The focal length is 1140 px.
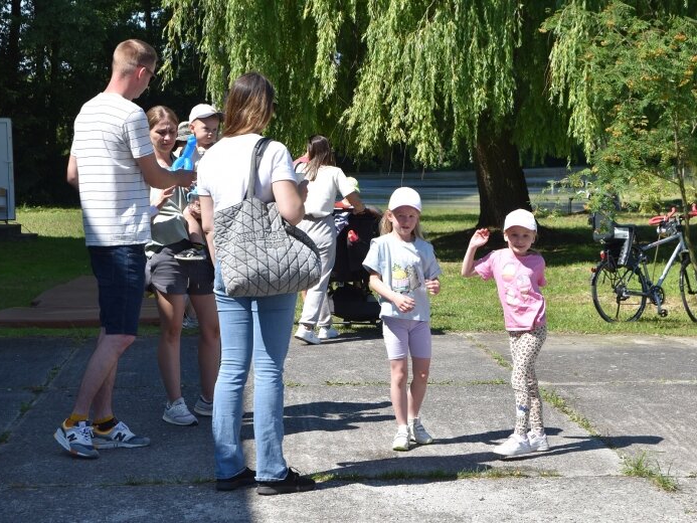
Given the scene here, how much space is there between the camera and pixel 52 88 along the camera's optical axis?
3759 cm

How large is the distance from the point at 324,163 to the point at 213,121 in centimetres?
256

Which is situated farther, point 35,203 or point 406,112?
point 35,203

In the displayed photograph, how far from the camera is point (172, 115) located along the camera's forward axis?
6391 mm

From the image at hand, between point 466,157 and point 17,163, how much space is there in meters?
19.9

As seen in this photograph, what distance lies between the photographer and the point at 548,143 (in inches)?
646

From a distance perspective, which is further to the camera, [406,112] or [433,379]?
[406,112]

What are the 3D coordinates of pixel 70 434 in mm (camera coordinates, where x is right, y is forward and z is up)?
(-1349, 5548, -843)

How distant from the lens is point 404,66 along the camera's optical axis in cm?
1495

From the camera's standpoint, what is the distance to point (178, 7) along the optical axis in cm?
1793

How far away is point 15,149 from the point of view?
1432 inches

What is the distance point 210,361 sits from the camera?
640cm

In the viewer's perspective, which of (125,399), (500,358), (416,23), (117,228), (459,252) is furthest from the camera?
(459,252)

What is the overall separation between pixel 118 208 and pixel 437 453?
1.98 metres

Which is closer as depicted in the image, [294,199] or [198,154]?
[294,199]

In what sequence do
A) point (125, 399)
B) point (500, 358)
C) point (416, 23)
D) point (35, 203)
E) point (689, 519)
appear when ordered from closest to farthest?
point (689, 519) < point (125, 399) < point (500, 358) < point (416, 23) < point (35, 203)

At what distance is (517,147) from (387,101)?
9.83ft

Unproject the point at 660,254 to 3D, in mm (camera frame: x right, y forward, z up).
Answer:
(4350, 15804, 91)

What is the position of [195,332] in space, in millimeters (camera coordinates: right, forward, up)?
(-1273, 9489, -590)

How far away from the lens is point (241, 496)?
4.93m

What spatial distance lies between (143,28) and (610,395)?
122 ft

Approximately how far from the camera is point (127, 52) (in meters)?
5.56

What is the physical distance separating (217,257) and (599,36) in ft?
26.3
